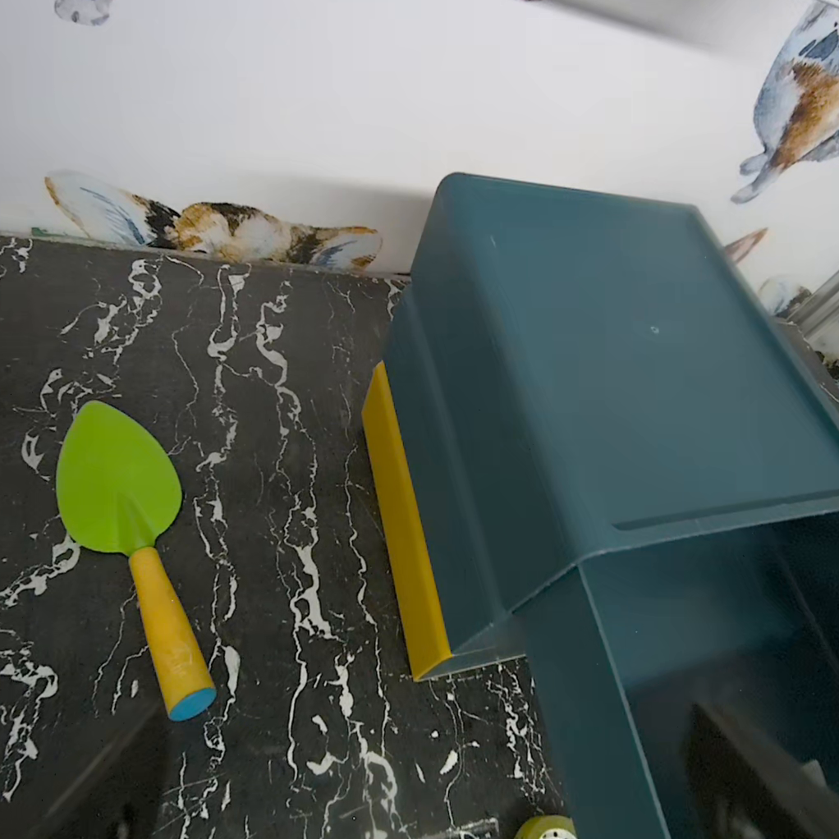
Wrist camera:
Do I correct left or right to get aligned with the yellow slab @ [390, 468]? left
Should the hand be moved left or right to match up with the green plastic trowel? left
Using the camera on my hand, how far up or down is the yellow tape roll @ [548, 831] from where I point (mm)? 271 mm down
